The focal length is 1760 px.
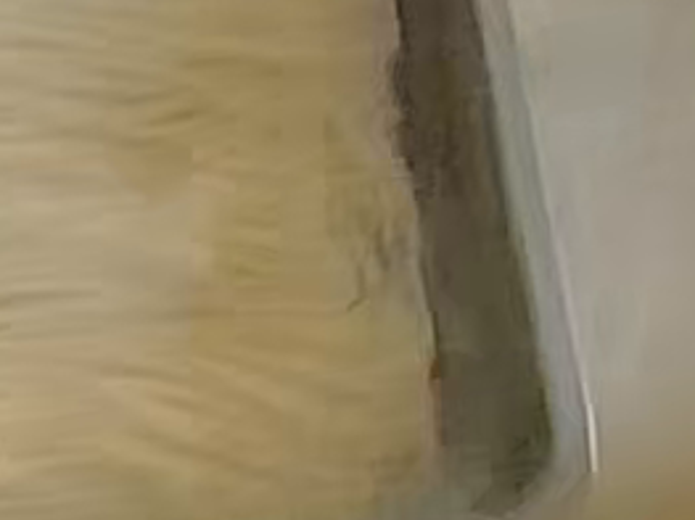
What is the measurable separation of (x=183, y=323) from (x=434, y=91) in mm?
122

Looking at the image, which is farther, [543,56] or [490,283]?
[543,56]

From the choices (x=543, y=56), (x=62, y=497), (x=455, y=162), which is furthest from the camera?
(x=543, y=56)

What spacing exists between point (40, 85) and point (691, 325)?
0.809 feet

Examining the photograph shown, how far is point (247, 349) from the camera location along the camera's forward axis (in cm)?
57.9

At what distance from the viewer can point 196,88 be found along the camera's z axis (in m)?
0.612

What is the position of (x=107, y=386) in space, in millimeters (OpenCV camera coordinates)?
(-78, 41, 566)

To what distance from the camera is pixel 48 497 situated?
552mm

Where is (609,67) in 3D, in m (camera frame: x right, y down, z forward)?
(0.099, -0.074, 0.678)

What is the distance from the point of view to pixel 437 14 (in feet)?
2.024

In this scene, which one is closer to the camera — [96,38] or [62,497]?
[62,497]

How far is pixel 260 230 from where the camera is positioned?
0.596 m

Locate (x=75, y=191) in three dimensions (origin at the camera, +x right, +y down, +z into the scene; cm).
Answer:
(-9.3, -2.3, 59.6)

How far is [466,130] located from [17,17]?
163mm

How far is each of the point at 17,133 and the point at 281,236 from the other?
0.323 feet

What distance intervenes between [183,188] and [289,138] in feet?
0.137

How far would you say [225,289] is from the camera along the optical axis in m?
0.587

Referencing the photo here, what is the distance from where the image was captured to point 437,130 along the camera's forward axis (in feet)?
2.014

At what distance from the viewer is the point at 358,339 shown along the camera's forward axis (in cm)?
58.6

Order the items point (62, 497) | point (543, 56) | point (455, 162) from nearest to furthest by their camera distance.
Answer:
1. point (62, 497)
2. point (455, 162)
3. point (543, 56)

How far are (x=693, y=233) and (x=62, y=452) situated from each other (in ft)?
0.816

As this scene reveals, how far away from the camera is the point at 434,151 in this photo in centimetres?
61.2

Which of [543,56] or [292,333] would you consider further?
[543,56]
